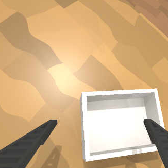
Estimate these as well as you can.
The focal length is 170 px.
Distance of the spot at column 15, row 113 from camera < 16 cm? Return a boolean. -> False
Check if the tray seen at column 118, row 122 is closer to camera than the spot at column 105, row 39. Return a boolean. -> True
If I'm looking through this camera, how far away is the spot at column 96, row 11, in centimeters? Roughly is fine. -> 30 cm.
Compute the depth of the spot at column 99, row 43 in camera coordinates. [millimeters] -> 280 mm from the camera.
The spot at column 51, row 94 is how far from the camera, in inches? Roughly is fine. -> The depth is 10 in.
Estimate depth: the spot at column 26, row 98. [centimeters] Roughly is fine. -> Around 25 cm.
